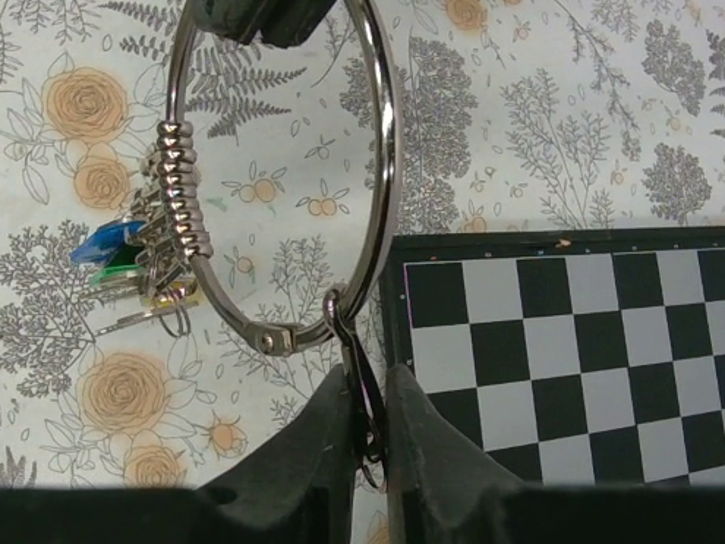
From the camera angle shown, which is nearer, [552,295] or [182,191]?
[182,191]

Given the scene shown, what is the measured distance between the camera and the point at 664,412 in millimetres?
391

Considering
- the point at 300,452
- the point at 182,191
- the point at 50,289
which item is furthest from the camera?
the point at 50,289

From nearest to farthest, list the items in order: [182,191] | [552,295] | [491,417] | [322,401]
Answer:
[322,401], [182,191], [491,417], [552,295]

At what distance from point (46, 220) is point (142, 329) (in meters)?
0.070

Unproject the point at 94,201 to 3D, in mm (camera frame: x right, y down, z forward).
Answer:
(-134, -35, 321)

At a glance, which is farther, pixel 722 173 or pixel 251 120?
pixel 722 173

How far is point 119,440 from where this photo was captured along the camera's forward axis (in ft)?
1.006

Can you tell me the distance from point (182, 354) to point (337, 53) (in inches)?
7.67

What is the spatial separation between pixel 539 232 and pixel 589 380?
94 mm

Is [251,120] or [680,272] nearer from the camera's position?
[251,120]

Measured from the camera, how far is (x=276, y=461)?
87mm

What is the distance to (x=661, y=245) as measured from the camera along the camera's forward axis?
41.1 centimetres

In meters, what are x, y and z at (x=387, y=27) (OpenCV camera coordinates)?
(0.015, -0.149, 0.393)

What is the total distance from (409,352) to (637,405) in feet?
0.514

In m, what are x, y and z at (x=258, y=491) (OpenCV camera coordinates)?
(-0.012, 0.026, 0.074)

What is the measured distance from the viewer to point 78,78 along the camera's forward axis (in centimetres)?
32.8

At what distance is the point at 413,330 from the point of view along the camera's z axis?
0.344 m

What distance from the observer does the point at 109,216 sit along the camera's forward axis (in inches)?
12.68

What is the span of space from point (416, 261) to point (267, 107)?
4.71 inches

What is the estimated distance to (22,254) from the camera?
0.306 metres

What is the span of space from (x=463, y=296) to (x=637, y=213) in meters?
0.164

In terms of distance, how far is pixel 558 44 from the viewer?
435mm
